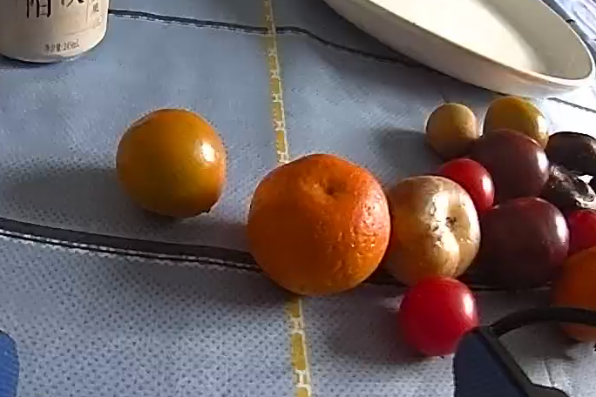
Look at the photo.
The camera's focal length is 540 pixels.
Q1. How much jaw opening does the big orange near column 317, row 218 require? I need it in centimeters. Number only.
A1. 4.5

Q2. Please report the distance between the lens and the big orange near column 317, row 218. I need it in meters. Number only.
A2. 0.157

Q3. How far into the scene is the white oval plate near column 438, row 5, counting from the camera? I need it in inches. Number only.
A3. 15.8

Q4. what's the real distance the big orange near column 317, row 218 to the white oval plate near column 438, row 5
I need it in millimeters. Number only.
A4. 325

